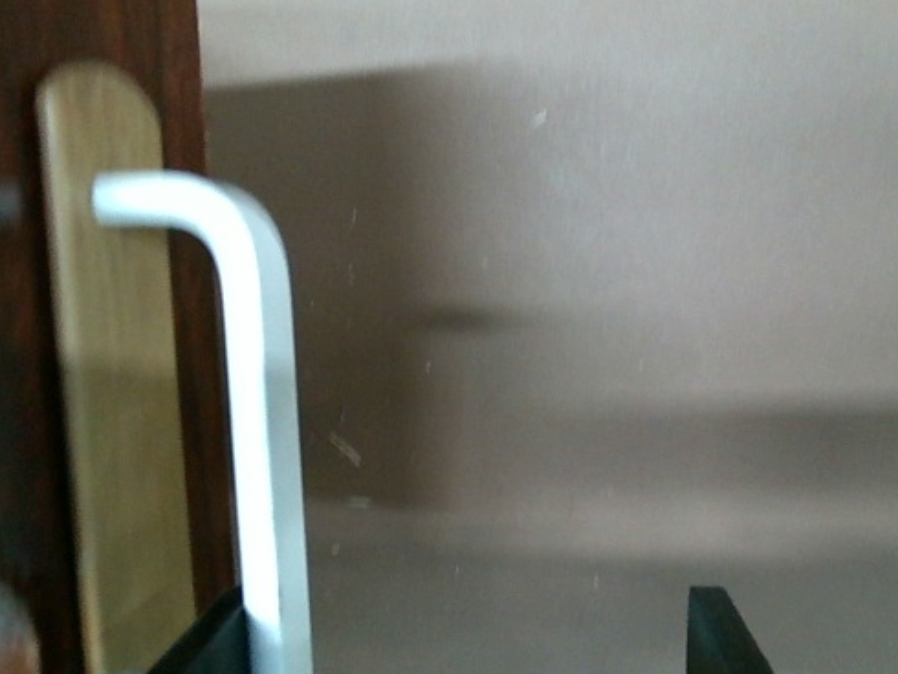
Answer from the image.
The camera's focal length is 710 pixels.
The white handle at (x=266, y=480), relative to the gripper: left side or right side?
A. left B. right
A. left
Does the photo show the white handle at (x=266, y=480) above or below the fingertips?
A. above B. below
A. above
